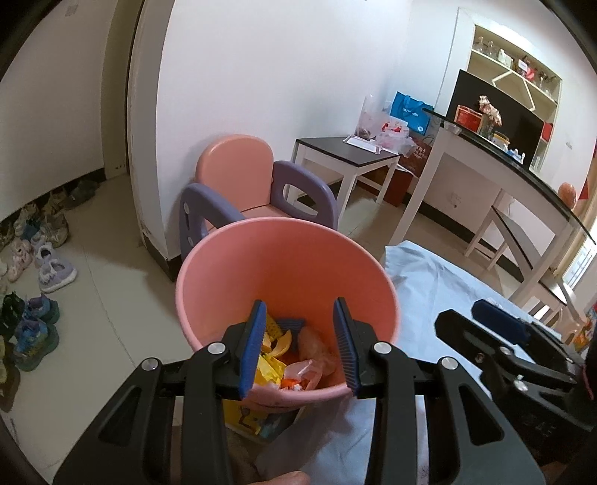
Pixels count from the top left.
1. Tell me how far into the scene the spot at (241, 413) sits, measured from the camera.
about 28.7 cm
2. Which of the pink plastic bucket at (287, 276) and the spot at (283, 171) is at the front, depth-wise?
the pink plastic bucket at (287, 276)
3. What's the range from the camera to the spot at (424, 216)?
about 174.7 cm
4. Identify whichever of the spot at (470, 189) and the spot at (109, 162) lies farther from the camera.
the spot at (470, 189)
